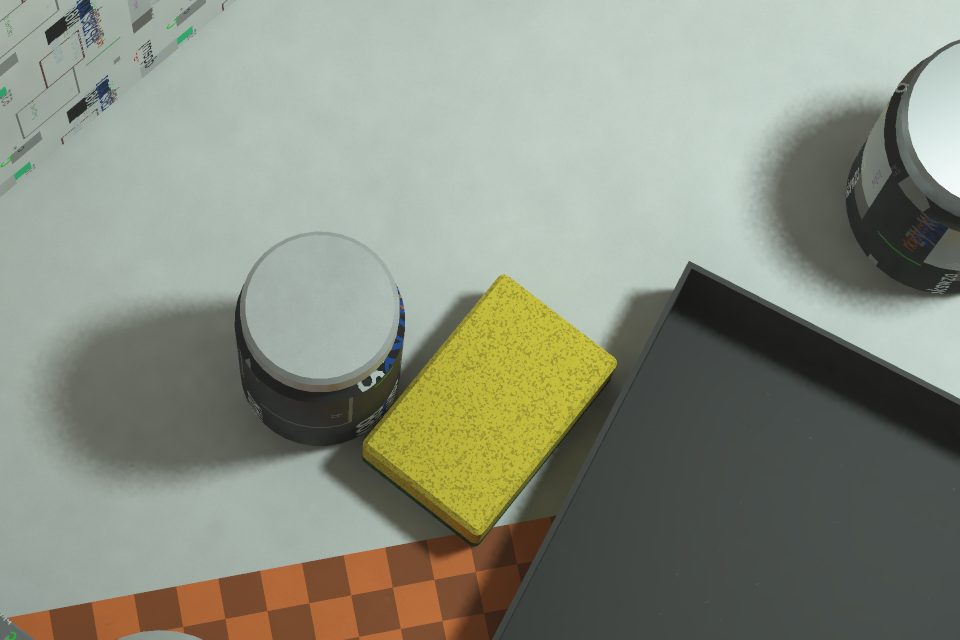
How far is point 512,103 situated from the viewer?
3.715 ft

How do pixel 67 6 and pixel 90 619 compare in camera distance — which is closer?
pixel 67 6

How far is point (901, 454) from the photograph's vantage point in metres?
1.098

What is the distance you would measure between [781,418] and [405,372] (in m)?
0.154

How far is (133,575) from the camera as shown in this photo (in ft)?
3.514

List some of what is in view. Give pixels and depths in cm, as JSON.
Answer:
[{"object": "sponge", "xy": [488, 410], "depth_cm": 106.9}]

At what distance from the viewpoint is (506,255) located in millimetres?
1115

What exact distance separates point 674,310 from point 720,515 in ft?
0.286

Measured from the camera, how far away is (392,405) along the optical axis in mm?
1069

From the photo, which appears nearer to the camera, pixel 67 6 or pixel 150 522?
pixel 67 6

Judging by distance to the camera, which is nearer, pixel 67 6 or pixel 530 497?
pixel 67 6

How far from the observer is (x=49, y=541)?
42.24 inches

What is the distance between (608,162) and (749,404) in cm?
11.8

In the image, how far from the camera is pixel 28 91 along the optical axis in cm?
103.9

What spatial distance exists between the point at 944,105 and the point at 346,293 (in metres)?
0.239

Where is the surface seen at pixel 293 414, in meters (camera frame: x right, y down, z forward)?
(-0.072, 0.036, 1.037)

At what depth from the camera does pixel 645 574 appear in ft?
3.540

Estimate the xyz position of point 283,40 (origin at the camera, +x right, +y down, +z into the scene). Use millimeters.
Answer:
(-83, -117, 1134)
